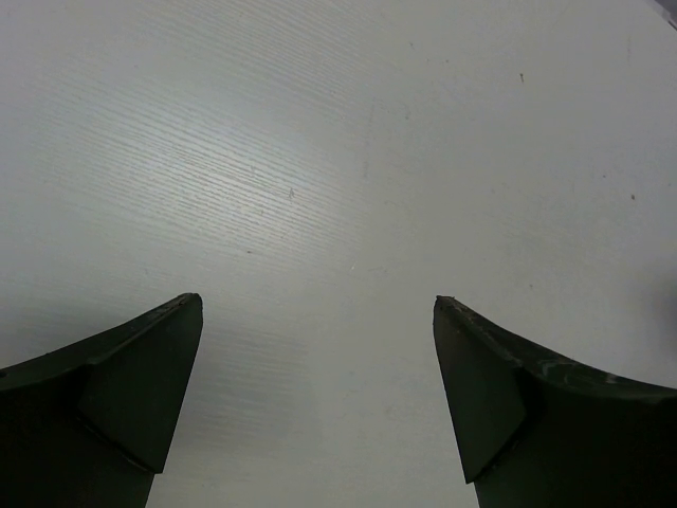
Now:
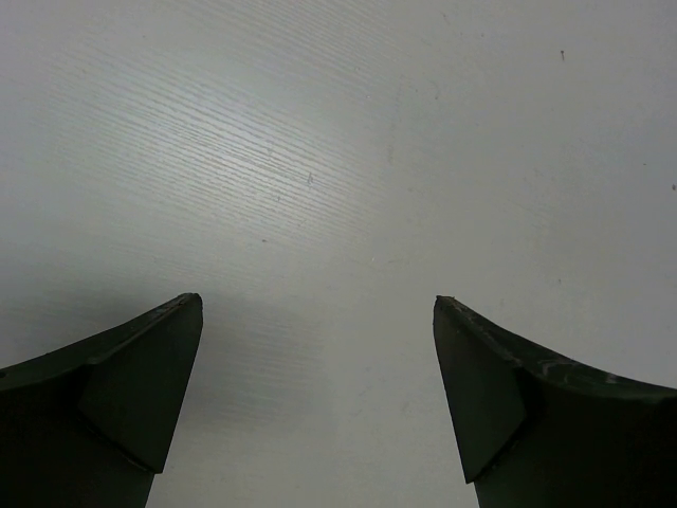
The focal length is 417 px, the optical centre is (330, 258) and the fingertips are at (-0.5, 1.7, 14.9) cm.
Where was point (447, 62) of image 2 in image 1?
[416, 86]
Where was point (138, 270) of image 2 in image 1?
[129, 281]
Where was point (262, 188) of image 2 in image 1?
[247, 203]
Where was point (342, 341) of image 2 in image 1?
[326, 347]
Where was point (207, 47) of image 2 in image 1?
[194, 74]
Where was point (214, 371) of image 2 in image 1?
[203, 378]
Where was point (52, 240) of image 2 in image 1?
[47, 255]
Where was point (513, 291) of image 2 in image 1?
[488, 296]
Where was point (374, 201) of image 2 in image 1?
[353, 214]
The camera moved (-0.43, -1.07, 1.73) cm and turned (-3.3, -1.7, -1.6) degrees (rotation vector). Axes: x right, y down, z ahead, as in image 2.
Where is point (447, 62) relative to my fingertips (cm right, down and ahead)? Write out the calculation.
Match in image 1: (416, 86)
Lens distortion: small, but there's too little parallax to triangulate reliably
Estimated depth ≈ 31.3 cm
Right of the camera = (x - centre x) * depth / focal length = (447 - 330) * 31.3 / 417 = 8.8 cm
Down from the camera = (y - centre y) * depth / focal length = (62 - 258) * 31.3 / 417 = -14.7 cm
From the fingertips = (right, down, depth) - fingertips = (8.8, -14.7, 31.3) - (-0.5, 1.7, 14.9) = (9.3, -16.4, 16.4) cm
Between the fingers? no
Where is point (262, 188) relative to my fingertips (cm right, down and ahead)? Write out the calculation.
Match in image 1: (247, 203)
Lens distortion: small
Without the rotation = (247, 203) rotated by (3.3, 1.7, 1.6) degrees = (261, 177)
Shift in y = 177 - 188 = -11 px
Pixels from centre = 177 - 258 = -81 px
Depth = (focal length * move down - pixels from centre * move ahead) / shift = (417 * (-1.07) - (-81) * 1.73) / (-11) = (-446.19 - (-140.13)) / (-11) = -306.06 / (-11) = 27.8 cm
Right of the camera = (x - centre x) * depth / focal length = (262 - 330) * 27.8 / 417 = -4.5 cm
Down from the camera = (y - centre y) * depth / focal length = (188 - 258) * 27.8 / 417 = -4.7 cm
From the fingertips = (right, down, depth) - fingertips = (-4.5, -4.7, 27.8) - (-0.5, 1.7, 14.9) = (-4.0, -6.4, 12.9) cm
Between the fingers? no
